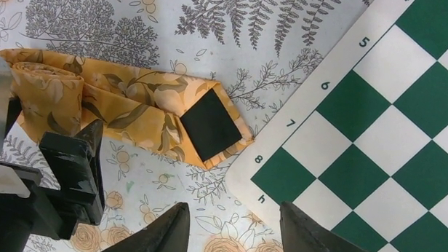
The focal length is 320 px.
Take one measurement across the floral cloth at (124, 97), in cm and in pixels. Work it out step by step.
True size ≈ 6.2 cm
Edge pixels: (118, 139), (130, 65)
Apparent size = √((130 − 118)² + (139 − 65)²) = 75 px
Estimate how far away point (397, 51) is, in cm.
21.1
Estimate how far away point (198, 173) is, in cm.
26.9
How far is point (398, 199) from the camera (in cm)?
23.3
